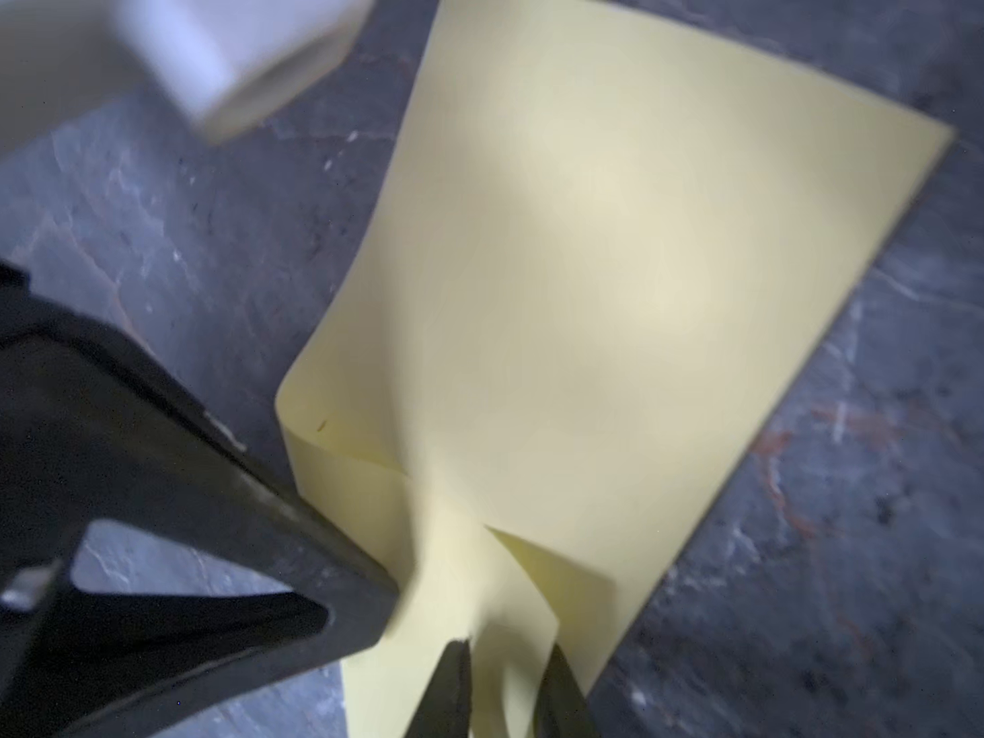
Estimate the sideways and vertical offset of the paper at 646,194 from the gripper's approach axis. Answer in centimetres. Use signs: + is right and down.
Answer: [+3.0, -8.2]
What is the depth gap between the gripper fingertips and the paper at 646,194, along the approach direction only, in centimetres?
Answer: 3.7
